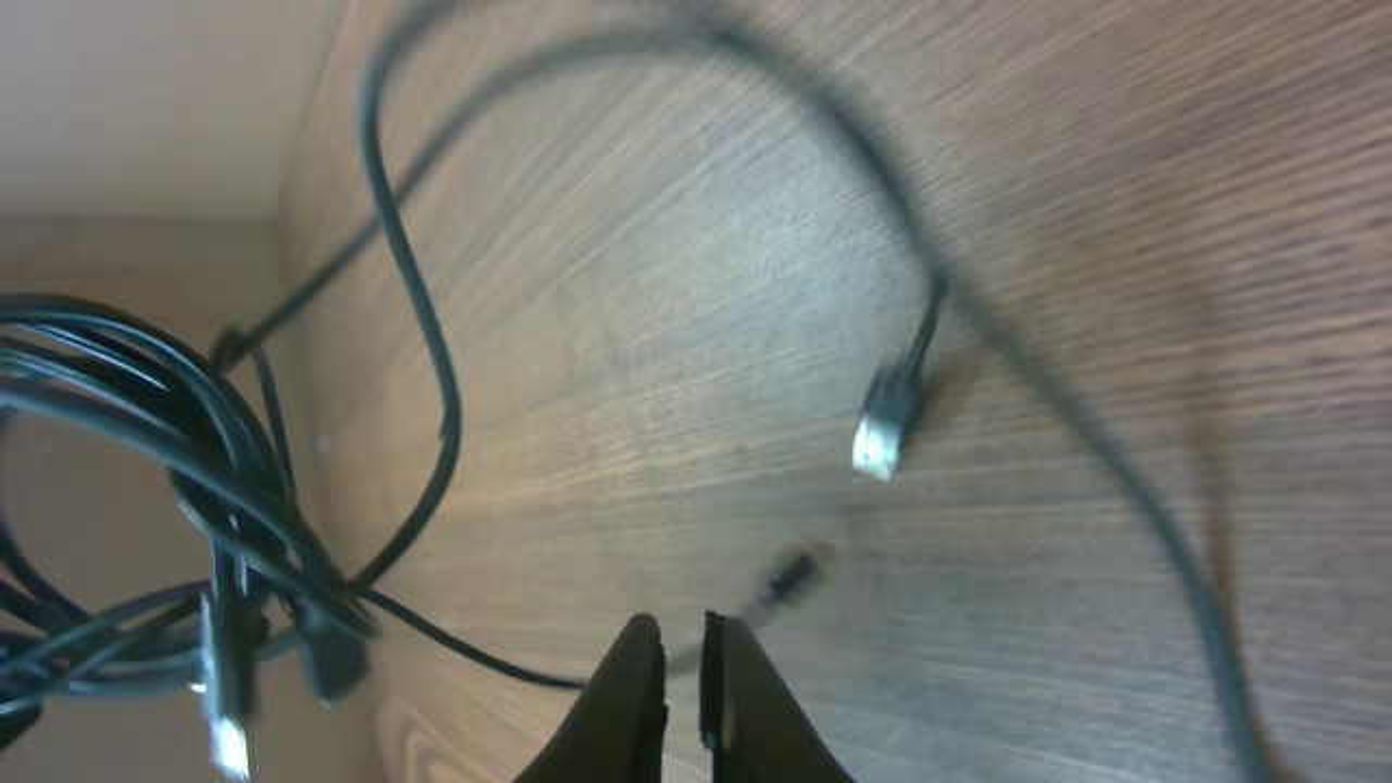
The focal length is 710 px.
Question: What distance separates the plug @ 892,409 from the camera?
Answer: 198 millimetres

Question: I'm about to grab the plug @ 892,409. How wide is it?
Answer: 16 millimetres

